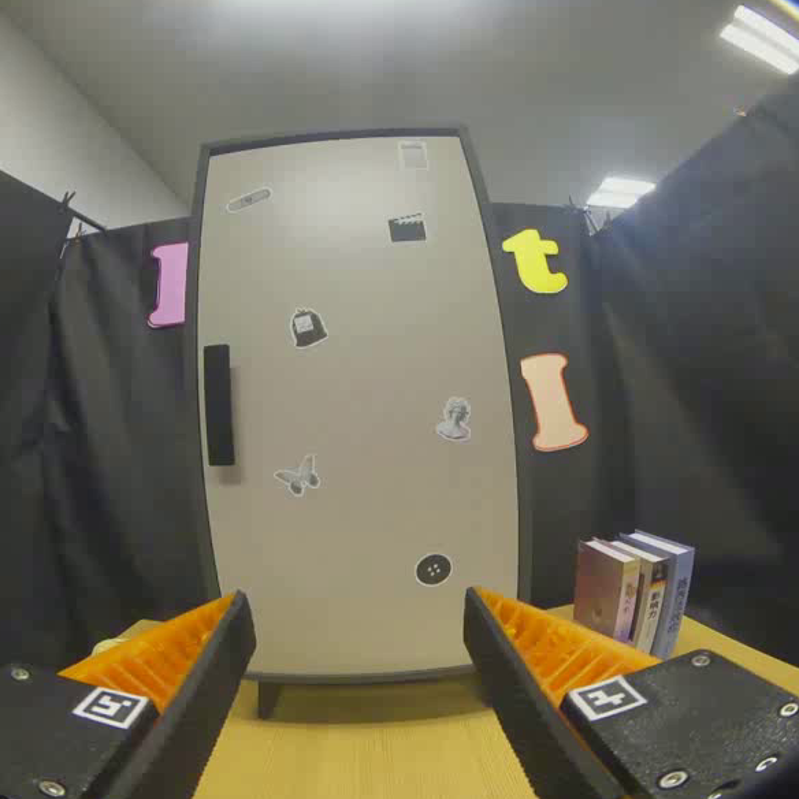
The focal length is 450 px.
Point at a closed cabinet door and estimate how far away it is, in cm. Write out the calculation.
Pixel: (356, 419)
Endpoints: (201, 419), (513, 395)
Size in pixels = √((513 − 201)² + (419 − 395)²) = 313 px
Real size ≈ 33.1 cm
Distance = focal length × real size / size in pixels = 450 × 33.1 / 313 = 47.6 cm
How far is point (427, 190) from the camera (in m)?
0.473
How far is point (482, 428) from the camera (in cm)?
45.6
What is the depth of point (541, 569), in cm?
107.4
